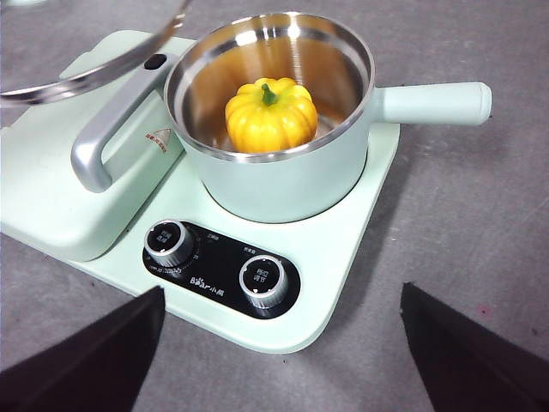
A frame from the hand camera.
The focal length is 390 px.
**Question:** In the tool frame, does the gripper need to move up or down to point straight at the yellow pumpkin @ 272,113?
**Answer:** up

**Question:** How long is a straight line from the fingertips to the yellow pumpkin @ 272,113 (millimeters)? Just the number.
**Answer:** 217

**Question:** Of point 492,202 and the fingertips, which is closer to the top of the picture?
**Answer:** Point 492,202

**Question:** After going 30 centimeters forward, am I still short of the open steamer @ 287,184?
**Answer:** No

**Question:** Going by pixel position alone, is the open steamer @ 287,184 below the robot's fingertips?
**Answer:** No

